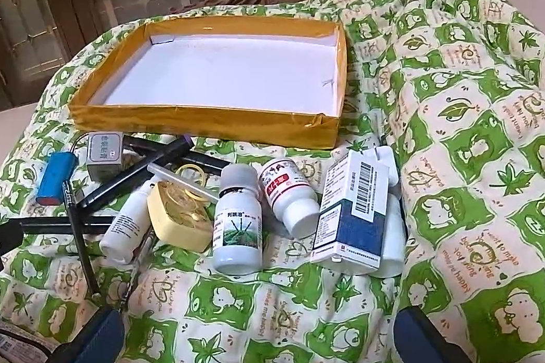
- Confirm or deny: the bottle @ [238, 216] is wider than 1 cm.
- yes
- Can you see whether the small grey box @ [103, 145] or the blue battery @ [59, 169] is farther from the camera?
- the blue battery
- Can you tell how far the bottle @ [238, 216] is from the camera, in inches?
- about 8.6 in
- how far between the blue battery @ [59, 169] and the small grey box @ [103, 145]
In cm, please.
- about 8.8 cm
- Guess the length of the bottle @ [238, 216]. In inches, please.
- about 3.3 in
